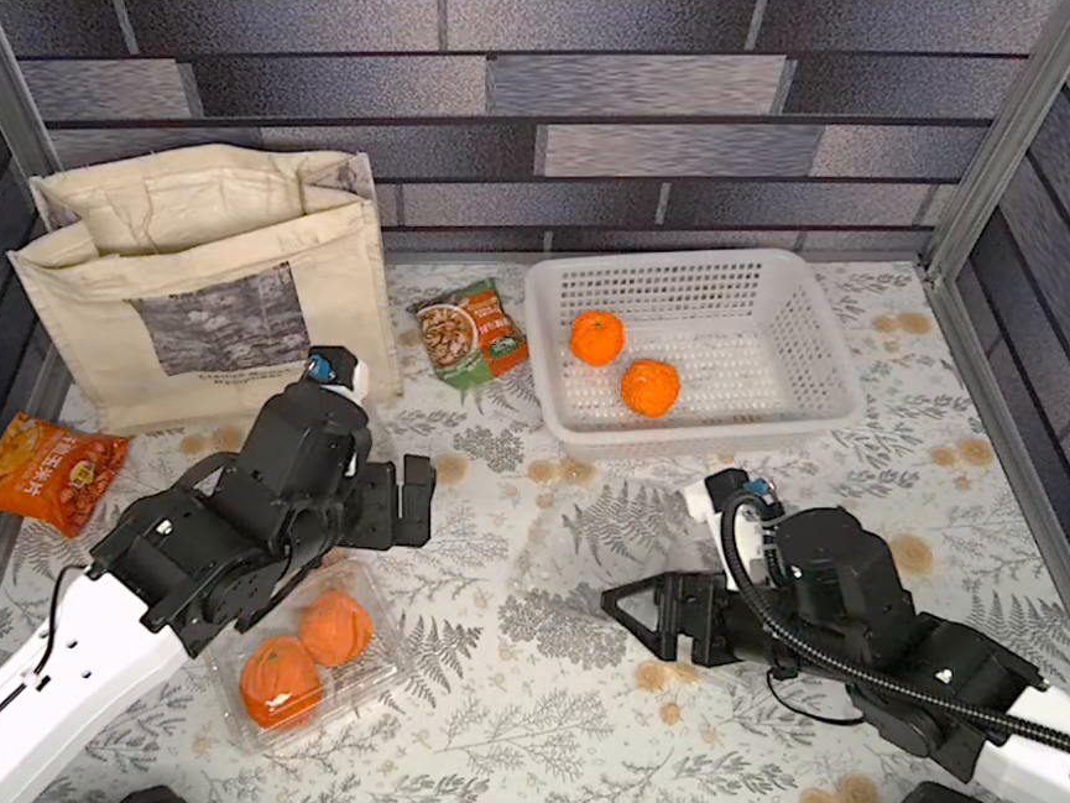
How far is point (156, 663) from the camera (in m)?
0.473
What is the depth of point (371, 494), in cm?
65.3
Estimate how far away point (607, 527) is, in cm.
98.3
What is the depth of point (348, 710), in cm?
85.7
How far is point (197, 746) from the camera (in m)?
0.839
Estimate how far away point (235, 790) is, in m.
0.813
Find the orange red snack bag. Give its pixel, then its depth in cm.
(51, 474), 97.0 cm
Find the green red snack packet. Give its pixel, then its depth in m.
(470, 339), 1.136 m
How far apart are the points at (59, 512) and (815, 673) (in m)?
0.755
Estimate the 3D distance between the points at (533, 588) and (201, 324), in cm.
44.3
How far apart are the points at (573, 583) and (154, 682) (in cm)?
53.5
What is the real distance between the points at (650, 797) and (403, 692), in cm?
24.5
